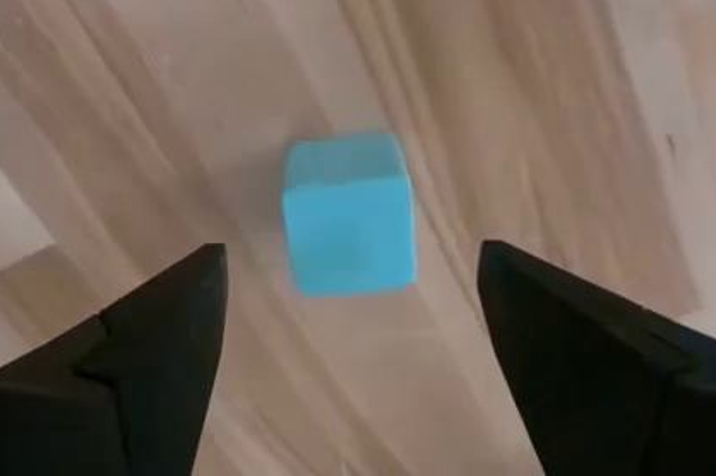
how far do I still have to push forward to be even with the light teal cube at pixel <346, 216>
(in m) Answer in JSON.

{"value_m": 0.020}

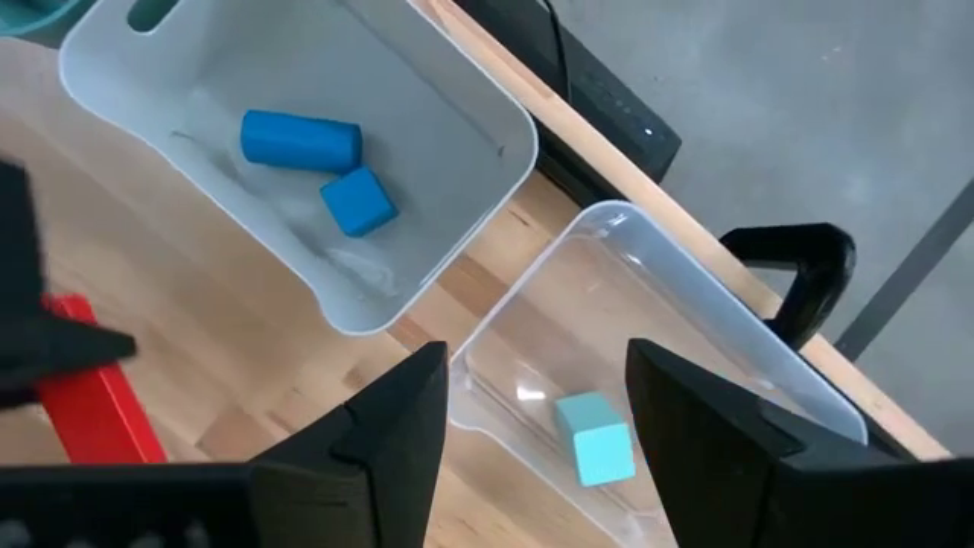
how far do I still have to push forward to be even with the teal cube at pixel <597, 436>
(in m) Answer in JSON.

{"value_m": 0.120}

